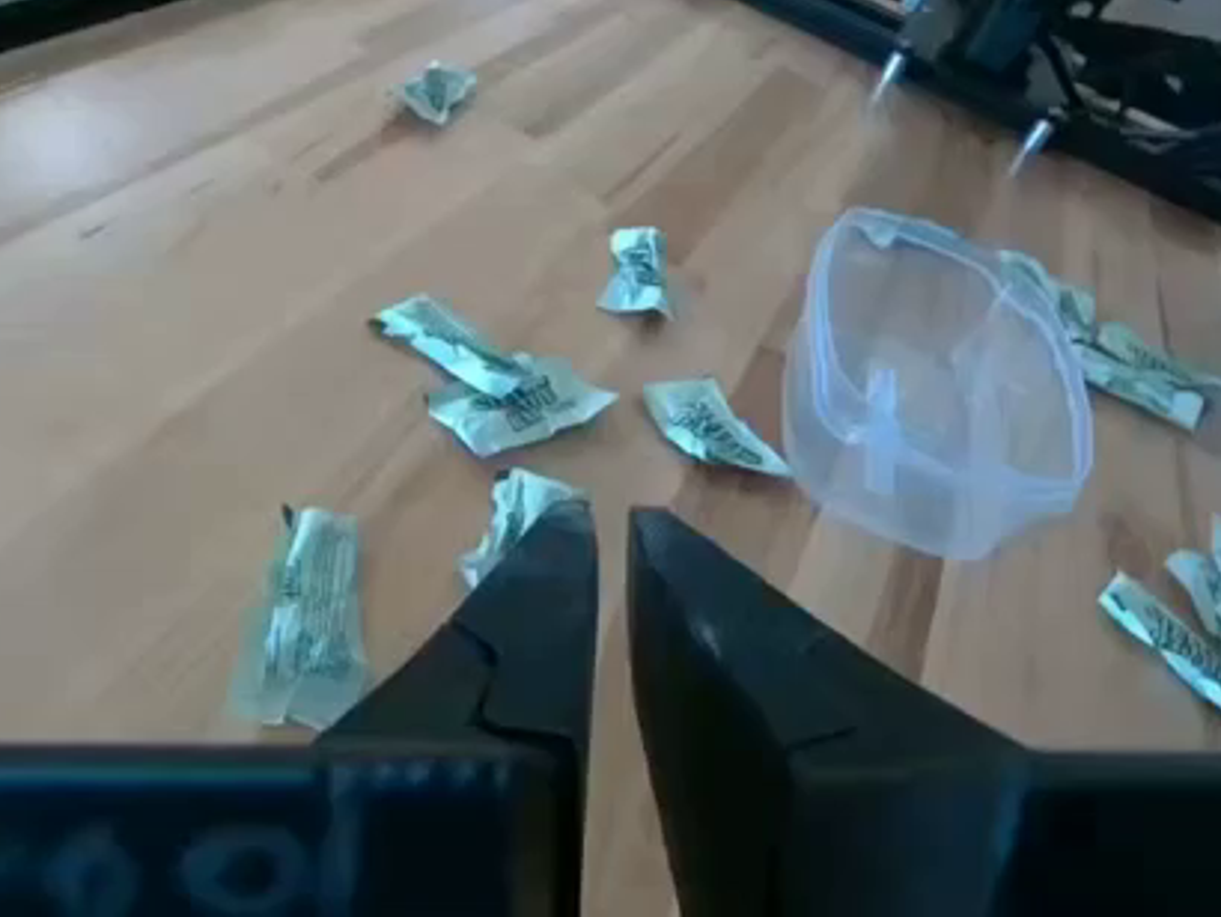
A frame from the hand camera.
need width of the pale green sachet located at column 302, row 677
Roughly 0.028 m.
